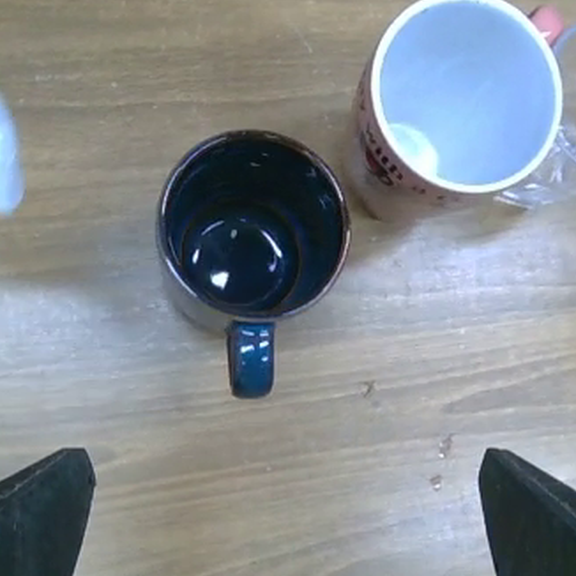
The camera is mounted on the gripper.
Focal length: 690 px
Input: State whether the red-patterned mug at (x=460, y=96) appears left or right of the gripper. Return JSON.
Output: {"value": "right"}
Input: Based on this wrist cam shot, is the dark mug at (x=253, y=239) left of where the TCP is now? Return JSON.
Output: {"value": true}
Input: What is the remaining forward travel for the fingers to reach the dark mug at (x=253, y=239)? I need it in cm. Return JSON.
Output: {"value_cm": 15.2}
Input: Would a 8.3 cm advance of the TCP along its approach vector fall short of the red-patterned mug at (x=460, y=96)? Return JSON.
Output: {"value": true}
